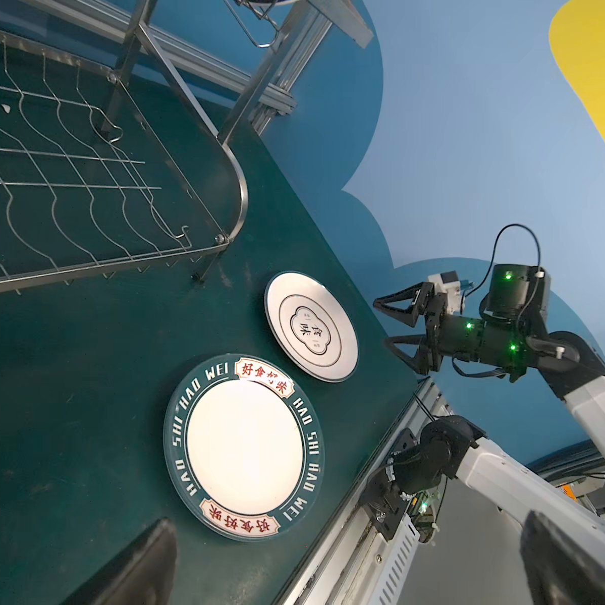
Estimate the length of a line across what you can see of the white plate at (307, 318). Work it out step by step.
Actual size ≈ 19.4 cm
Opposite edges: (274, 277), (348, 376)
Size in the image = √((348 − 274)² + (376 − 277)²) = 124 px
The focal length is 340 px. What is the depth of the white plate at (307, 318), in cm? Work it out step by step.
Distance = focal length × actual size ÷ size in the image = 340 × 19.4 ÷ 124 = 53.2 cm
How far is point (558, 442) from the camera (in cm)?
73.5
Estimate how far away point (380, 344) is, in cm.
72.0
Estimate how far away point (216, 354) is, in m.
0.422
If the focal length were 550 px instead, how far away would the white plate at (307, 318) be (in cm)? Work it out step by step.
Distance = focal length × actual size ÷ size in the image = 550 × 19.4 ÷ 124 = 86.0 cm
